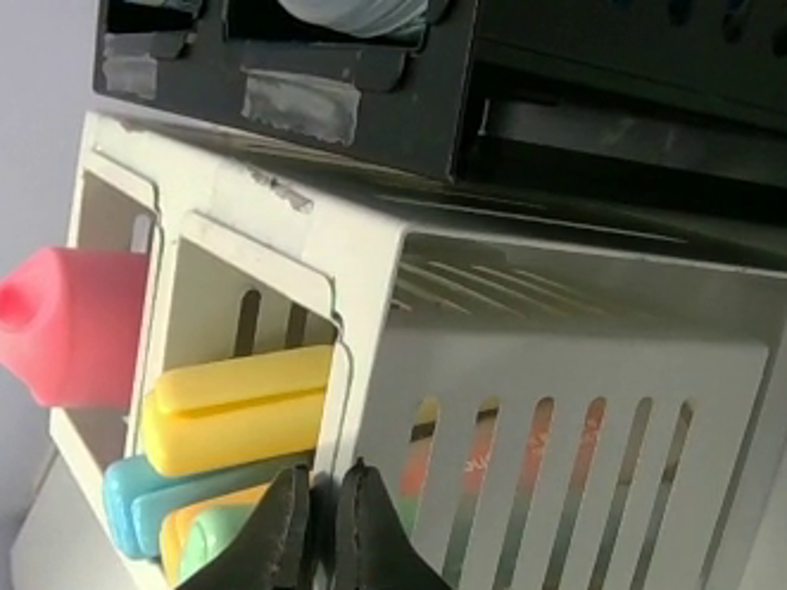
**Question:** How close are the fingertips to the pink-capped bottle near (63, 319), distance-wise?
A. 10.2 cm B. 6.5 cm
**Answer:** A.

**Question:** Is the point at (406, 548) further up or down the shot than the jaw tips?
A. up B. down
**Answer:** B.

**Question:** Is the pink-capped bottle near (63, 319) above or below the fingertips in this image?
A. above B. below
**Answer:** A.

